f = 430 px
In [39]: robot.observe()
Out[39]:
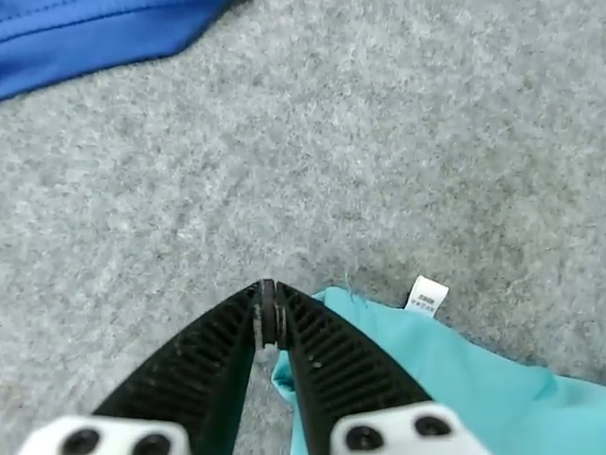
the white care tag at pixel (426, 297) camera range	17 cm
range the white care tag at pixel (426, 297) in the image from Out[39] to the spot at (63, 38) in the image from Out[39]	16 cm
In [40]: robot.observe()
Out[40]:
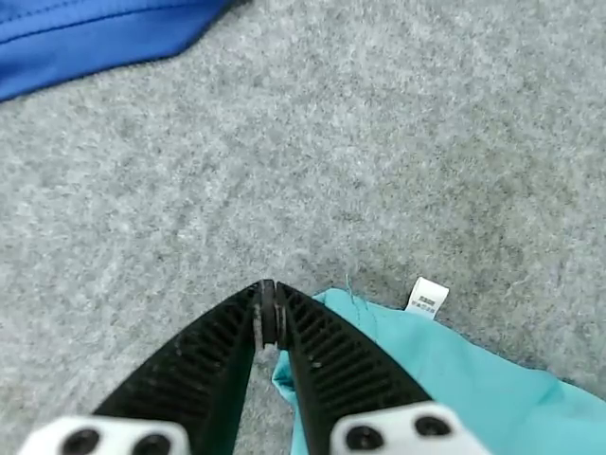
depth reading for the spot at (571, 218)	18 cm
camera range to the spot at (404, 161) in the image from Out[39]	17 cm
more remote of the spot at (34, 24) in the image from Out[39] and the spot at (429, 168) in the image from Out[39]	The spot at (429, 168) in the image from Out[39]
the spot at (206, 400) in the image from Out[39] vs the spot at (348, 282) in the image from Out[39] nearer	The spot at (206, 400) in the image from Out[39]
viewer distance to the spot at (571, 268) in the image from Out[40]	18 cm
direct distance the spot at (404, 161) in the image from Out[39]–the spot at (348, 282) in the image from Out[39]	5 cm
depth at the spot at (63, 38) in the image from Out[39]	15 cm
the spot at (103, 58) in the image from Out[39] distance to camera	15 cm
